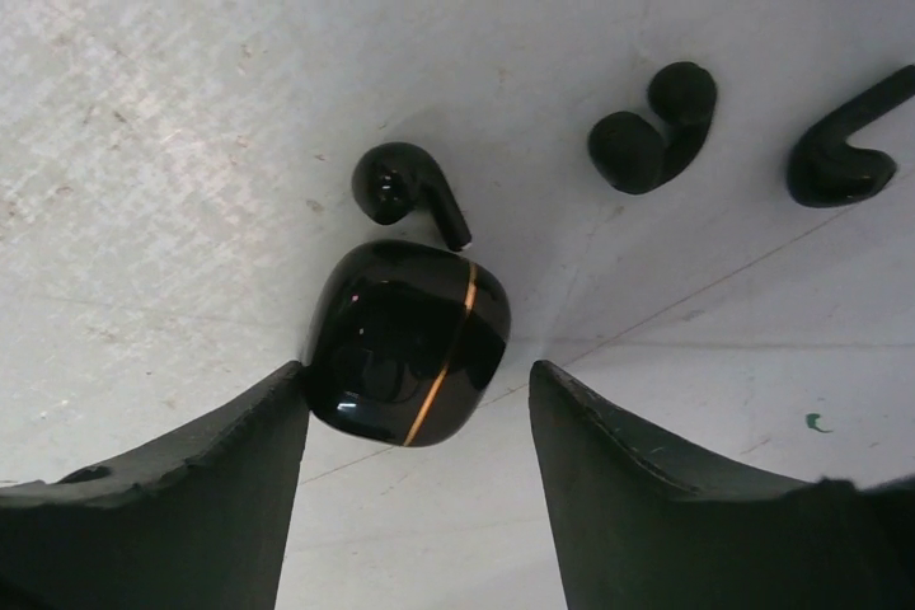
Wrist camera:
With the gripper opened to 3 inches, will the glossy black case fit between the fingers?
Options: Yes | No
Yes
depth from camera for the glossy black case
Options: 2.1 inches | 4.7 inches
4.7 inches
